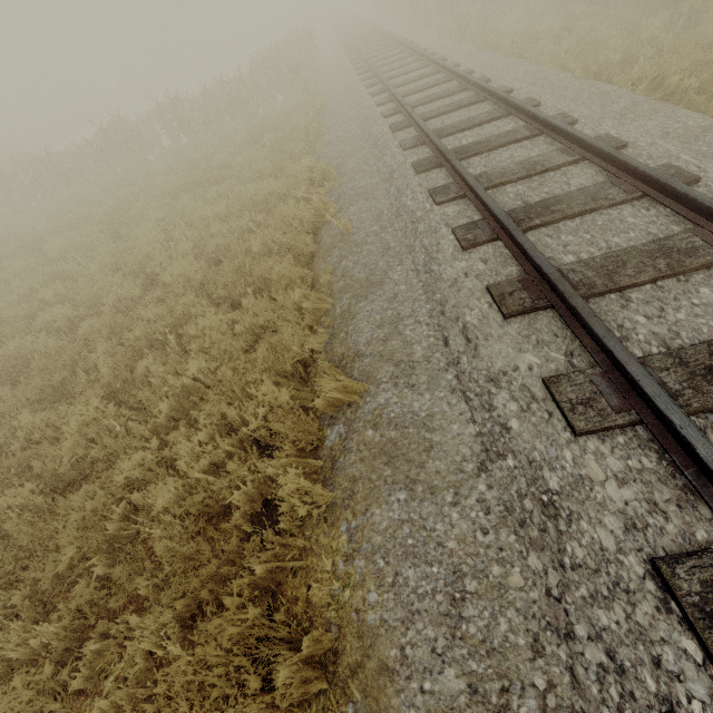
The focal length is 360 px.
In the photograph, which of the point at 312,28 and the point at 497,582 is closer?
the point at 497,582

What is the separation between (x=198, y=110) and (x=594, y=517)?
19.1m

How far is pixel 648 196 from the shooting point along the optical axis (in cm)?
374

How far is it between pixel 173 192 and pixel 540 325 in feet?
36.4

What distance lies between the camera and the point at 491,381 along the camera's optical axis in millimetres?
2881

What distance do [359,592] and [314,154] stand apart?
9.93 meters

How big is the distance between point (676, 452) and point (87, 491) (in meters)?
5.29

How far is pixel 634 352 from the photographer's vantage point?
2.67 meters

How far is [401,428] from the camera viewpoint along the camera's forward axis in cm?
294

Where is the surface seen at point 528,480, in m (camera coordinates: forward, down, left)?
(2.33, 0.81, -1.13)

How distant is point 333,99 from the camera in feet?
39.2

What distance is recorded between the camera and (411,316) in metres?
3.81

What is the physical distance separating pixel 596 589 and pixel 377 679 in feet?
4.29

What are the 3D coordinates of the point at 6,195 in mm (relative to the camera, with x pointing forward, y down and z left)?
(15070, -6805, 14811)

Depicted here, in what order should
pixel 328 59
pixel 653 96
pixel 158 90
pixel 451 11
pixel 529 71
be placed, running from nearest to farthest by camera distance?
pixel 653 96 → pixel 529 71 → pixel 451 11 → pixel 328 59 → pixel 158 90

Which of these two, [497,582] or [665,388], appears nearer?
[497,582]

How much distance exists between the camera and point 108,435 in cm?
405

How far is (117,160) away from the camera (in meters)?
14.8

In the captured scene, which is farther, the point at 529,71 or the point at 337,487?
the point at 529,71

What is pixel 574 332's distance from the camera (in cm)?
284

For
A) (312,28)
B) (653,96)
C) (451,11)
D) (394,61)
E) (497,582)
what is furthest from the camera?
(312,28)

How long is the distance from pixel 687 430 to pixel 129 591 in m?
4.18
